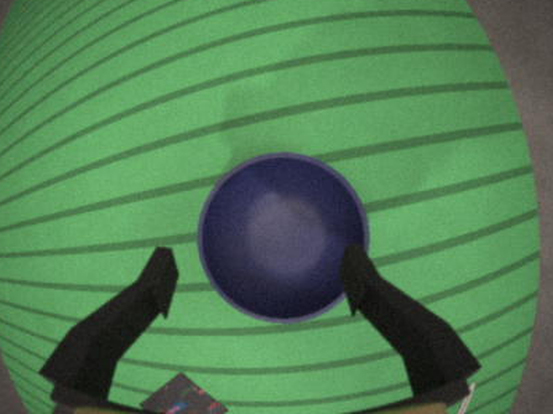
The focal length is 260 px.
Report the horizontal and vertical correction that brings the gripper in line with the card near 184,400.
Left 0.063 m, then down 0.171 m
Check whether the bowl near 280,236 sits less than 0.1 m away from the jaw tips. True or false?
True
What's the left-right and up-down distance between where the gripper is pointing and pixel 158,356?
Left 0.082 m, then down 0.135 m
